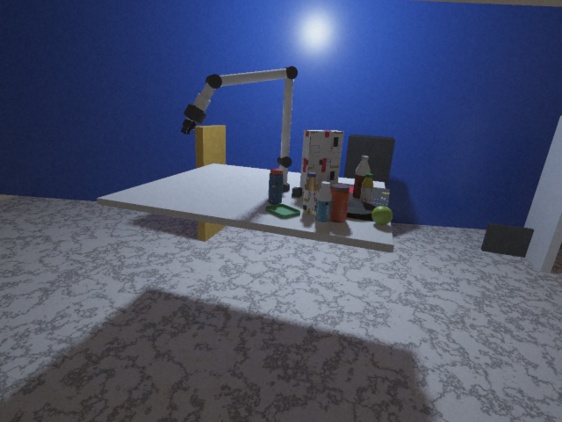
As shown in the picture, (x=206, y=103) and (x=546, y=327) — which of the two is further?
(x=546, y=327)

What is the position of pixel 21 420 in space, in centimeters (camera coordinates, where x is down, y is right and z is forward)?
(89.5, -110.9, 130.1)

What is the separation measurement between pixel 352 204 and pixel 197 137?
1.941 metres

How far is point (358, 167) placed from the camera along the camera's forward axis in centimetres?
139.1

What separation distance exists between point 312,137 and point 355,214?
0.449 m

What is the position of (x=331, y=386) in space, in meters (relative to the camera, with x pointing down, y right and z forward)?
(0.893, 0.257, 1.551)

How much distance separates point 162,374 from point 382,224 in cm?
133.4

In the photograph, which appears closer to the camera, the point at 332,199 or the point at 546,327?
the point at 332,199

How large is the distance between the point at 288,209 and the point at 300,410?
37.43 inches

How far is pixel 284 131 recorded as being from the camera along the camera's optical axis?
1.443 meters

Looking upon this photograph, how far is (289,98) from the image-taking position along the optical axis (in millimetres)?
1396

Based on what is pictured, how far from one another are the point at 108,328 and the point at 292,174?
1.479 metres

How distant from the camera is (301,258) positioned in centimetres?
289.3

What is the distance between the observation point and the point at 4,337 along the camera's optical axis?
1743 mm

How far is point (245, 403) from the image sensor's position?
1437mm

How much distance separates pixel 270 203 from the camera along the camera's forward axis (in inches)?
51.67

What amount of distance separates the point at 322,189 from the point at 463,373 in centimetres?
143.5

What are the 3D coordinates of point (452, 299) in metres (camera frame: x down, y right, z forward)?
(0.687, 1.336, 2.368)

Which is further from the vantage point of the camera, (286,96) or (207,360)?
(207,360)

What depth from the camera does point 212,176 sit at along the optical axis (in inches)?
69.87

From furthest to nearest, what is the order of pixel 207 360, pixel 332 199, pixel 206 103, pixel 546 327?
1. pixel 546 327
2. pixel 207 360
3. pixel 206 103
4. pixel 332 199

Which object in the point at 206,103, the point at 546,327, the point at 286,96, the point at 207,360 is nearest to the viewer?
the point at 206,103

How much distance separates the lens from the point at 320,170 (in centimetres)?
150.9
